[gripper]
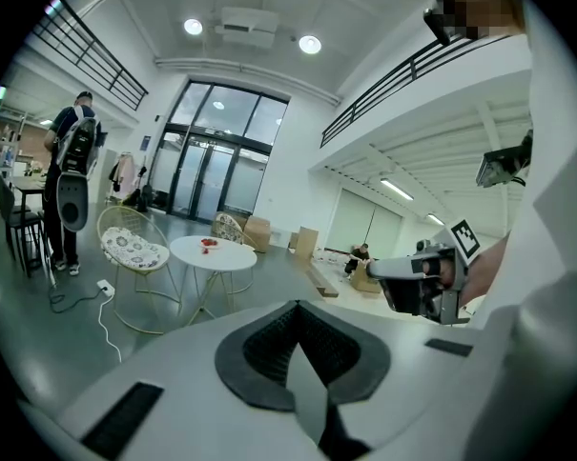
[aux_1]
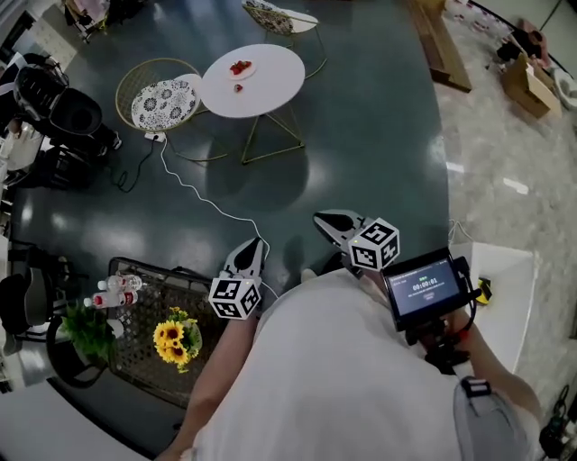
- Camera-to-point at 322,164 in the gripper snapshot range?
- About 3.56m
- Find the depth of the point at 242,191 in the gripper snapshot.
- About 4.09m
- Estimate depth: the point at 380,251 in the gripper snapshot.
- About 5.36m
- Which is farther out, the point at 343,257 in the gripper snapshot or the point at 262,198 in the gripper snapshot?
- The point at 343,257 in the gripper snapshot
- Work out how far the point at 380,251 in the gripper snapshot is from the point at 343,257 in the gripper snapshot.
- About 2.09m
